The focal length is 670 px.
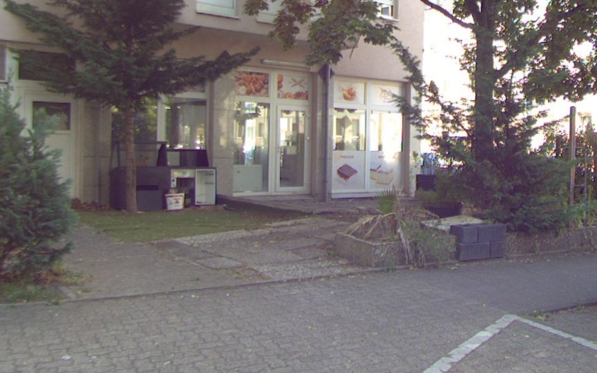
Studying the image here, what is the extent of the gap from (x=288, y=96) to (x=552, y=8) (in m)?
6.72

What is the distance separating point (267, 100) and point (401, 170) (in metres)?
4.61

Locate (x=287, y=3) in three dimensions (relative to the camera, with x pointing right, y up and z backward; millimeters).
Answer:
(-198, 3315, -12578)

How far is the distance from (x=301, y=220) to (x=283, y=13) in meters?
3.95

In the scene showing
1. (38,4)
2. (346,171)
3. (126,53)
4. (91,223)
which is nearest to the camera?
(91,223)

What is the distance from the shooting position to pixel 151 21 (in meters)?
11.8

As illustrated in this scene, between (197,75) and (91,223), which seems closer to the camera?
(91,223)

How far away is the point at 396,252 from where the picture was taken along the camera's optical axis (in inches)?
304

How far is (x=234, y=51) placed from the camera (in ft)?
43.0

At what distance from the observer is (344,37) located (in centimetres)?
849

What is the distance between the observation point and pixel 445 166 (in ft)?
27.6

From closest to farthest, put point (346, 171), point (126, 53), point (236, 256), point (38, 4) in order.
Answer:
point (236, 256) → point (126, 53) → point (38, 4) → point (346, 171)

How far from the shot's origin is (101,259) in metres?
8.00

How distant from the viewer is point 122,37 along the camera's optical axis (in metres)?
12.0

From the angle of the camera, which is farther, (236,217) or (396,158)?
(396,158)

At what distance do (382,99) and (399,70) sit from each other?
889mm

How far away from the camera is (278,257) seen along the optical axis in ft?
26.7

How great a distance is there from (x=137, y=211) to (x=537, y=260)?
7.41 metres

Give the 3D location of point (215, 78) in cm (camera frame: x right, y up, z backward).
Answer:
(-150, 192, -1253)

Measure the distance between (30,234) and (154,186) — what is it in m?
8.10

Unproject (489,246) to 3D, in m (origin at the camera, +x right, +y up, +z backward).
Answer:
(2.39, -0.72, -8.26)

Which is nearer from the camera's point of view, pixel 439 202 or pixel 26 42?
pixel 439 202

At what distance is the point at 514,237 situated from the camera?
8557 mm
